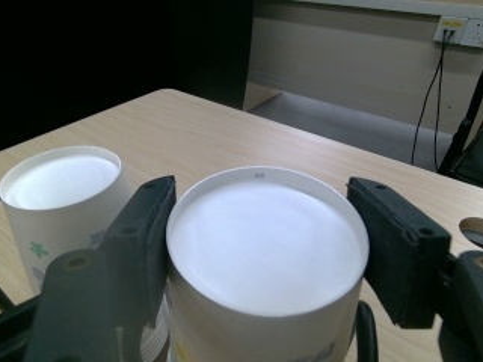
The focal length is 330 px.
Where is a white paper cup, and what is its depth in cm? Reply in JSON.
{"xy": [266, 234], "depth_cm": 8.6}
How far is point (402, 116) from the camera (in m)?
1.384
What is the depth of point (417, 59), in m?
1.248
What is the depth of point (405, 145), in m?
1.431
